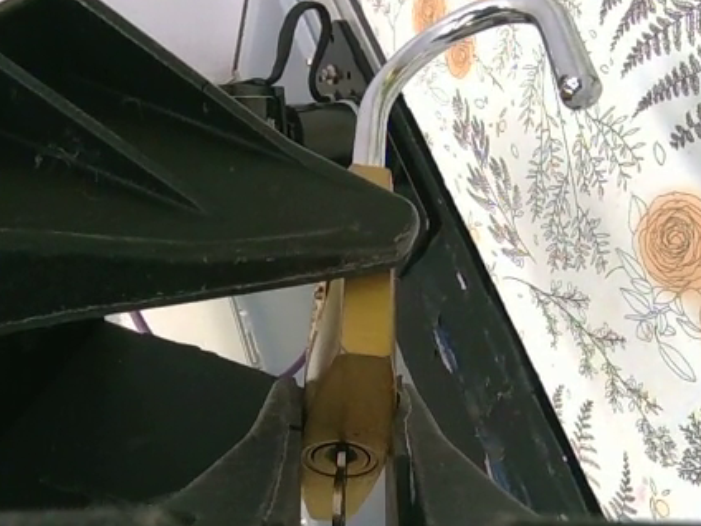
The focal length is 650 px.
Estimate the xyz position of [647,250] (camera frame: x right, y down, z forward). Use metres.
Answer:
(0.123, -0.005, 0.267)

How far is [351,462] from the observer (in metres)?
0.127

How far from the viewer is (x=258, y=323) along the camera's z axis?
86.0cm

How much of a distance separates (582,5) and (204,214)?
0.788 feet

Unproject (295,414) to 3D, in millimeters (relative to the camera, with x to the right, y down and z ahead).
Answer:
(-10, 28, 117)

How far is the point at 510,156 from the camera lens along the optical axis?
13.48 inches

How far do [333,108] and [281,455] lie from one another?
1.270 ft

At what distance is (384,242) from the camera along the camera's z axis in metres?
0.113

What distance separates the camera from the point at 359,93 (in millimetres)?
476

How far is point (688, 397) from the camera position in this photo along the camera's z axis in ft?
0.838

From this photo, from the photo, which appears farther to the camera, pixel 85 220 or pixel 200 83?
pixel 200 83

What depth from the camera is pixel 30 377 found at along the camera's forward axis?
0.519 ft

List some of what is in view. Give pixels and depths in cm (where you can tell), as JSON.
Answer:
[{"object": "chrome shackle", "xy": [488, 9]}, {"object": "key", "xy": [339, 510], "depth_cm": 12.8}]

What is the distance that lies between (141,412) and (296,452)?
0.079 m

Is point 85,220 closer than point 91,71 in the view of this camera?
Yes

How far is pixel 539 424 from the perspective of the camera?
1.147 feet

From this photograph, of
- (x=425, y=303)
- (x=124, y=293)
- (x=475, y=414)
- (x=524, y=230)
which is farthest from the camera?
(x=425, y=303)

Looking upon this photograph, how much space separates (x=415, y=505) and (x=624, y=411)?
243mm
